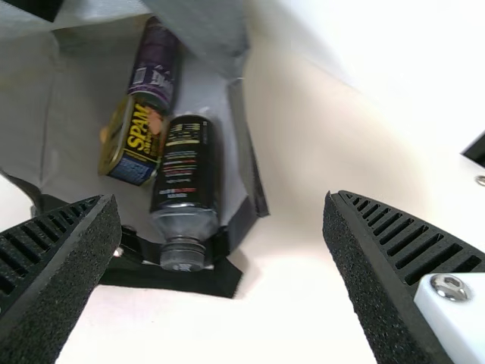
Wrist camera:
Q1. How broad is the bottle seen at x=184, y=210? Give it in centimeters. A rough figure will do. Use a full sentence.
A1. The bottle seen at x=184, y=210 is approximately 7 centimeters in width.

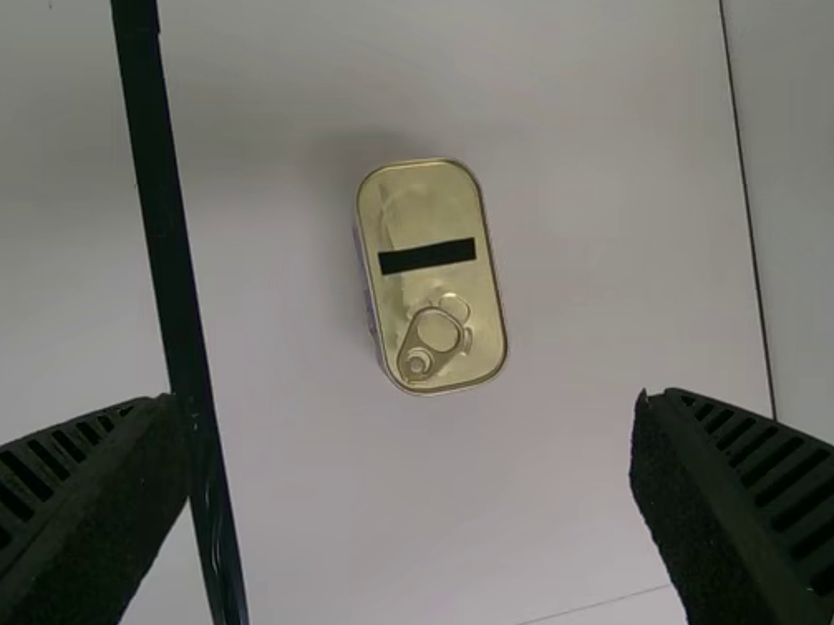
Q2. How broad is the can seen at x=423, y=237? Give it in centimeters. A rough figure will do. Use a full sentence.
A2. The can seen at x=423, y=237 is approximately 6 centimeters in width.

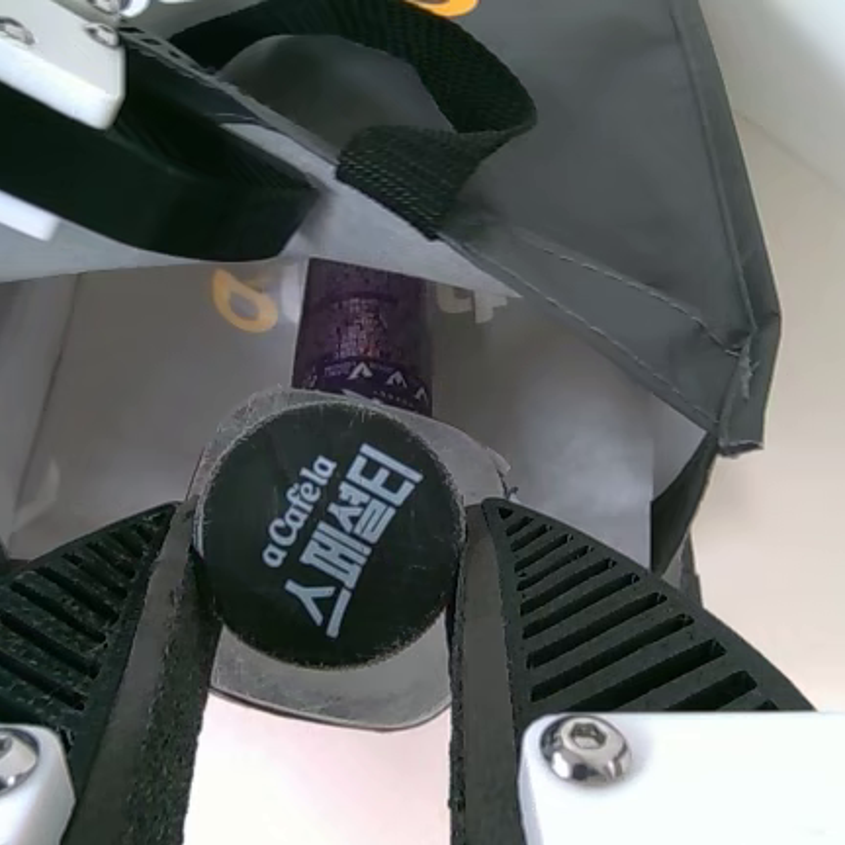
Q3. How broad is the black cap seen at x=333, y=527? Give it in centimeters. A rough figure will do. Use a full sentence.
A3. The black cap seen at x=333, y=527 is approximately 4 centimeters in width.

